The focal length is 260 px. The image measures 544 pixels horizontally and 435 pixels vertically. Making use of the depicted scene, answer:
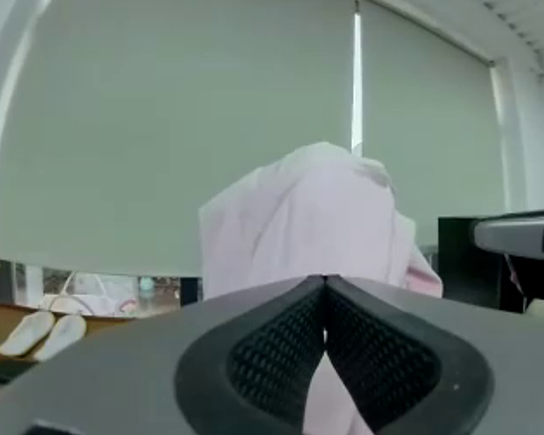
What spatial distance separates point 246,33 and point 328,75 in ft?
1.710

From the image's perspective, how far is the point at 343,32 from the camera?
1321mm

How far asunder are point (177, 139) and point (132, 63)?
17.03 inches

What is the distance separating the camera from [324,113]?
4.380ft

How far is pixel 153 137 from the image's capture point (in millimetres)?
1116

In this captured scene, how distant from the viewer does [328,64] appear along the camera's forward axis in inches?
51.69

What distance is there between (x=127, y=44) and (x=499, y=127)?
3.111 meters

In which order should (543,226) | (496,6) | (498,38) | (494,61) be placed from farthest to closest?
(494,61), (498,38), (496,6), (543,226)

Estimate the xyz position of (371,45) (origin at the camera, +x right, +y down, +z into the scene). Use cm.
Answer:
(64.0, -112.1, 138.4)

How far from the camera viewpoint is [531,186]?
5.760 ft

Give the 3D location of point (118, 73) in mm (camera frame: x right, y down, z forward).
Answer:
(-741, -613, 1035)

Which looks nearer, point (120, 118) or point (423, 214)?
point (120, 118)

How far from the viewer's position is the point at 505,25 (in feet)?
4.882

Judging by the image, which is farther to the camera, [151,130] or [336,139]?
[336,139]

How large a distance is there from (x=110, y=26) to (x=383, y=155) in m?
1.666

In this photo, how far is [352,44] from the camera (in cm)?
134.6

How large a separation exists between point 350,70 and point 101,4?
145.0 cm

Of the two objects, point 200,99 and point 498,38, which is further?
point 498,38

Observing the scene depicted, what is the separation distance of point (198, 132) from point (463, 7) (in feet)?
7.695

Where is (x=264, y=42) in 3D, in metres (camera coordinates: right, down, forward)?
(-0.074, -0.922, 1.198)

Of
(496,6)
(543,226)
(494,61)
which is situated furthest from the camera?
(494,61)

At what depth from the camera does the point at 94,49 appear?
3.226 feet

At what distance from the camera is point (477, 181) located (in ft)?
5.810
